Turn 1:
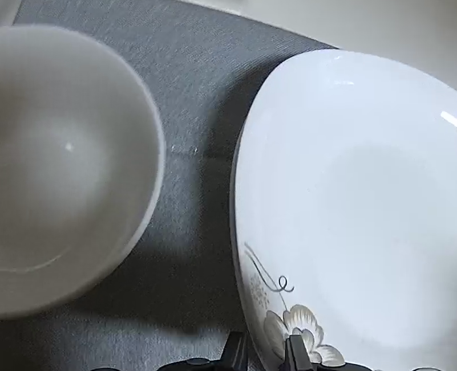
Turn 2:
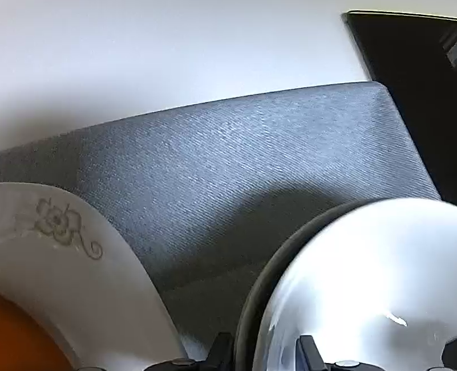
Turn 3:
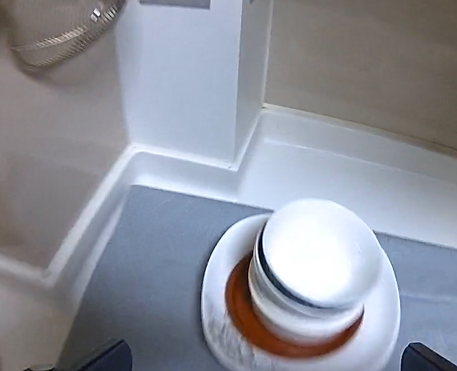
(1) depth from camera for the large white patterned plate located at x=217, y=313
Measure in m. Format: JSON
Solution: {"value_m": 0.421}
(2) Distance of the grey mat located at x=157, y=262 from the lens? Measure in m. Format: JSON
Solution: {"value_m": 0.487}
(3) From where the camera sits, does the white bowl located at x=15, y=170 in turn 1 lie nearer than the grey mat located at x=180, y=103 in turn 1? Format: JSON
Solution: {"value": true}
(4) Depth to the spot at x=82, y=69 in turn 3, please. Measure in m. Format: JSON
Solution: {"value_m": 0.411}
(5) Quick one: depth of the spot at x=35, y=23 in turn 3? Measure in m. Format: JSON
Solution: {"value_m": 0.292}
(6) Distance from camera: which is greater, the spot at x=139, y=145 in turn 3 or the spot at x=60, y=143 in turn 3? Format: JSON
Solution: {"value": "spot at x=139, y=145 in turn 3"}
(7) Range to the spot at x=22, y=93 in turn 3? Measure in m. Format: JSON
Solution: {"value_m": 0.328}
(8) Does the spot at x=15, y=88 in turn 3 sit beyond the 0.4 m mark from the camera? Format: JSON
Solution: {"value": false}
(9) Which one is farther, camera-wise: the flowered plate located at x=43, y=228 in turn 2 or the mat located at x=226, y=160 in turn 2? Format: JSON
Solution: {"value": "mat"}
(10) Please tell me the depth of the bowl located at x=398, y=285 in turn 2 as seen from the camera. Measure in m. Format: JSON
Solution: {"value_m": 0.165}
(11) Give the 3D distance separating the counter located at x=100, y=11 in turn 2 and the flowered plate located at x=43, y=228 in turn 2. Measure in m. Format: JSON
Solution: {"value_m": 0.166}
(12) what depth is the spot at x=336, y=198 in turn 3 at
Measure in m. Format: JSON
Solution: {"value_m": 0.574}
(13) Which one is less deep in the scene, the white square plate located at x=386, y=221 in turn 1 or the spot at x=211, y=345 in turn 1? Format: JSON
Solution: {"value": "spot at x=211, y=345 in turn 1"}
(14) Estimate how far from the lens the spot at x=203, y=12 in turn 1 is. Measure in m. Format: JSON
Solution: {"value_m": 0.263}
